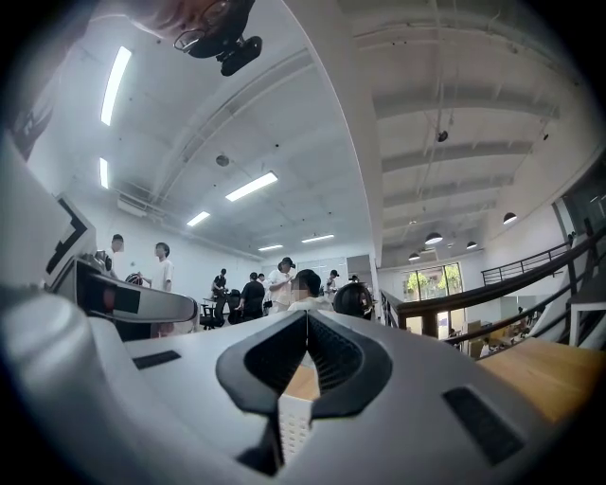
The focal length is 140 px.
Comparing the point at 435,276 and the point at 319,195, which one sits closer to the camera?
the point at 319,195

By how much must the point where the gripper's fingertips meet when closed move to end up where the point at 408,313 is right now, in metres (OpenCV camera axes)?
(0.530, 0.314, 0.497)

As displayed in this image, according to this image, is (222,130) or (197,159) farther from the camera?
(197,159)

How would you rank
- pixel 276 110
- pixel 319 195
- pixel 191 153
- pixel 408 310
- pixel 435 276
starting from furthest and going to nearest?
pixel 435 276, pixel 319 195, pixel 191 153, pixel 276 110, pixel 408 310

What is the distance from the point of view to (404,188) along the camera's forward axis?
140.59 inches

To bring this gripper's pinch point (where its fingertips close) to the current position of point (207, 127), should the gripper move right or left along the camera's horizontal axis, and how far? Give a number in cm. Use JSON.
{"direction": "left", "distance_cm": 159.3}

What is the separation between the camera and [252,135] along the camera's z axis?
2137mm

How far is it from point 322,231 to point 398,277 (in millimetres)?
3712

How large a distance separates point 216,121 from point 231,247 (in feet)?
15.283

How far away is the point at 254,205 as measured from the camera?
4.189m

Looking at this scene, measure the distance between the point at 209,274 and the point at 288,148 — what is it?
4.979 metres

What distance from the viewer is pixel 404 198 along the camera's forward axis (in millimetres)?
3873

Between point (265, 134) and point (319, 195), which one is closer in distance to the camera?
point (265, 134)

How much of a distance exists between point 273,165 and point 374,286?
4738 millimetres

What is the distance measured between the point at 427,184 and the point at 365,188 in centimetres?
354.5

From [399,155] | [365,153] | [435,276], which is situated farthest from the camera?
[435,276]

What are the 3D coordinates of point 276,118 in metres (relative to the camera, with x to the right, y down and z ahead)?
(-0.504, -2.006, 1.894)

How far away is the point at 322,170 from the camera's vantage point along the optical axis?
302.7 centimetres

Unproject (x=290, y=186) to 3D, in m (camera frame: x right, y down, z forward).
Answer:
(-0.424, -1.416, 3.497)

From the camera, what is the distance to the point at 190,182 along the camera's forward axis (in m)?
2.950

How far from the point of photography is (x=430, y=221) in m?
4.439

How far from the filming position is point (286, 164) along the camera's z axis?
2842 mm

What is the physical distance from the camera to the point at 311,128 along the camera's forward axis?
2.091 meters

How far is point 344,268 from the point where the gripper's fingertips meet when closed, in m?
5.253

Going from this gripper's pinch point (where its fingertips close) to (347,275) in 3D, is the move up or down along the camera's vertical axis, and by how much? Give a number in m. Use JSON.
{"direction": "down", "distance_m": 1.150}

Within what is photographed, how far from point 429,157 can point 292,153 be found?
315.0 centimetres

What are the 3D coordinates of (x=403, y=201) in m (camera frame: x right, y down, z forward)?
(3.005, -1.256, 3.876)
